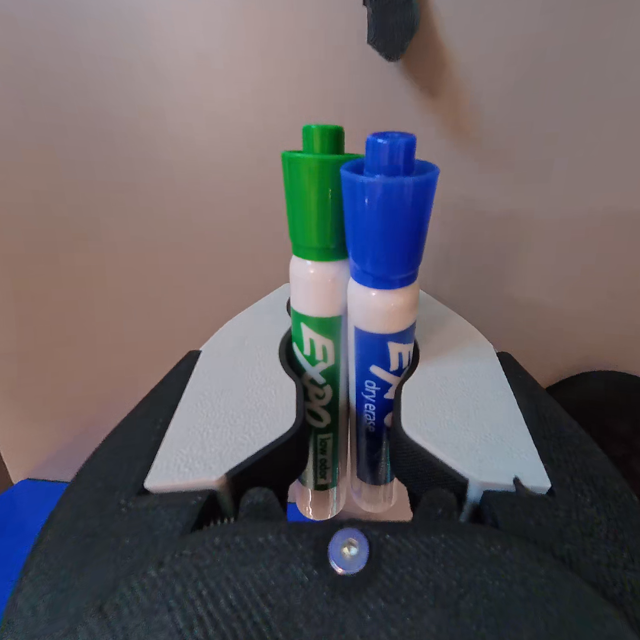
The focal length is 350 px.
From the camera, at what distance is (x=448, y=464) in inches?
2.53

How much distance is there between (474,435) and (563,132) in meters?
0.16

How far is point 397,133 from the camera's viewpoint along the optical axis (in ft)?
0.20

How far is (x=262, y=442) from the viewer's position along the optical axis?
71 mm

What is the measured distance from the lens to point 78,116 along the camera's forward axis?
0.19 m

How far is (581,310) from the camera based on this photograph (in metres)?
0.18

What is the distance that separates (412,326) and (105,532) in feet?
0.23

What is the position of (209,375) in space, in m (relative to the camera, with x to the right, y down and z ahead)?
(-0.026, 0.013, 0.088)

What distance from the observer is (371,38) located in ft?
0.43

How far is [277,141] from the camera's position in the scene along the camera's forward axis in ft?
0.57

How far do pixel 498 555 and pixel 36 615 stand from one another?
0.06m

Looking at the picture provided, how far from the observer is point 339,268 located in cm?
8.3

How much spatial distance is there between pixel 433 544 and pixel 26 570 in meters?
0.06

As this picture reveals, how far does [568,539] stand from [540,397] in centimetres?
3.1

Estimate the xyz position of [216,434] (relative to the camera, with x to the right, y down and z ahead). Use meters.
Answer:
(-0.020, 0.023, 0.074)

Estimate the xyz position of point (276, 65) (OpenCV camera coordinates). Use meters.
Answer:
(-0.019, -0.118, 0.161)

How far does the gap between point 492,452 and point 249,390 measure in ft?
0.18

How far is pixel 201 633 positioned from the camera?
4.5 cm
